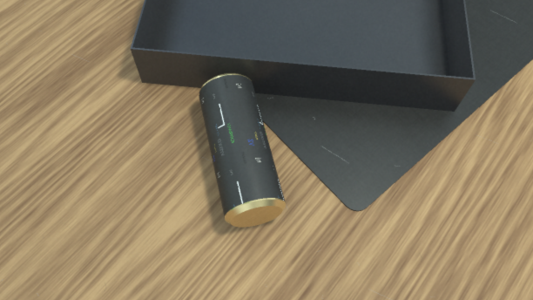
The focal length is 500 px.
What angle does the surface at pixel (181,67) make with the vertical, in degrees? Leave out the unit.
0
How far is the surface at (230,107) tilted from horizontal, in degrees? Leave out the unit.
4
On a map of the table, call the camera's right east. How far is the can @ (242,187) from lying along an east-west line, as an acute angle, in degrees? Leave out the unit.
76
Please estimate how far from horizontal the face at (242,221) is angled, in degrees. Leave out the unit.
90
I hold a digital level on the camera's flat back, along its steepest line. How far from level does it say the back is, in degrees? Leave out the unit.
27
